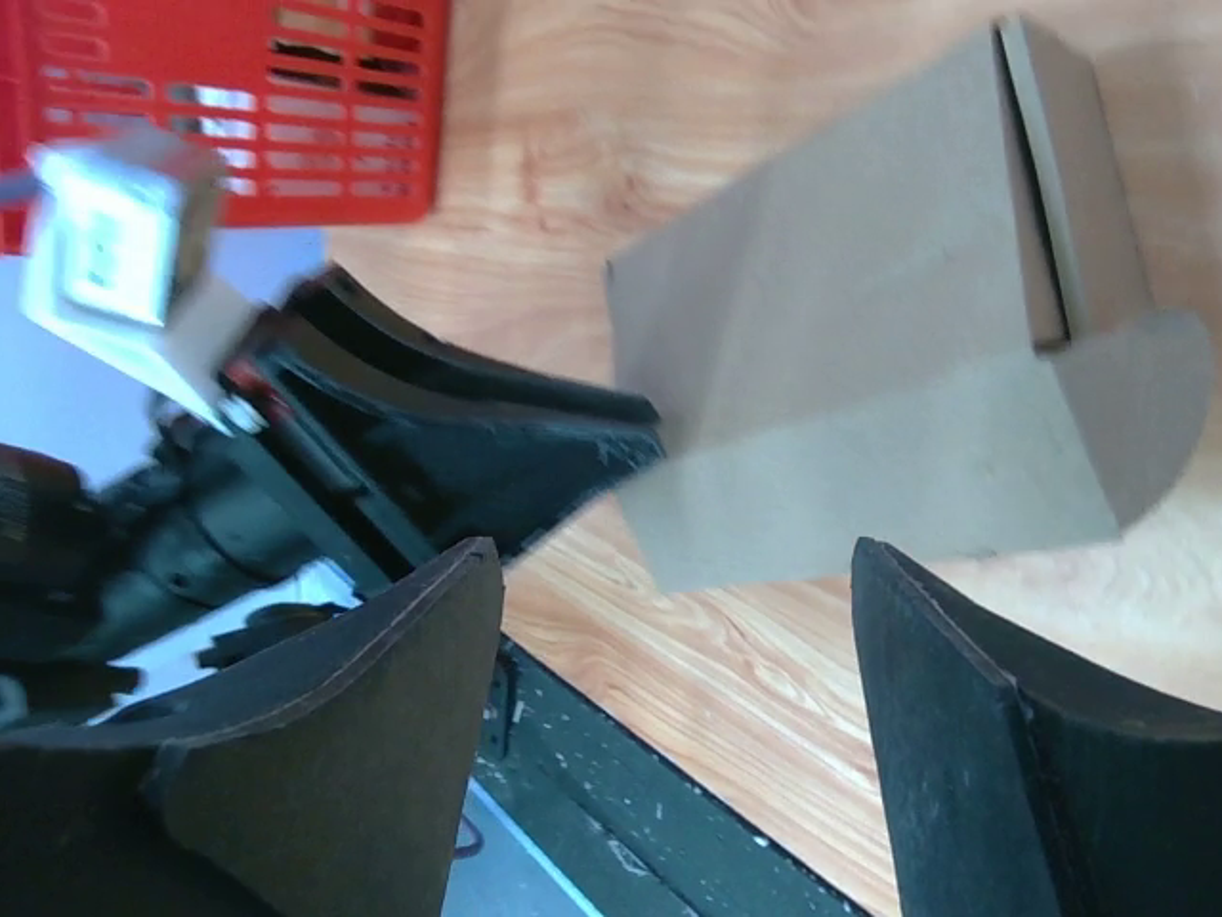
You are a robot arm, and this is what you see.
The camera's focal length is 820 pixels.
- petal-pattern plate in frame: No
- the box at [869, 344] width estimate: 0.16 m
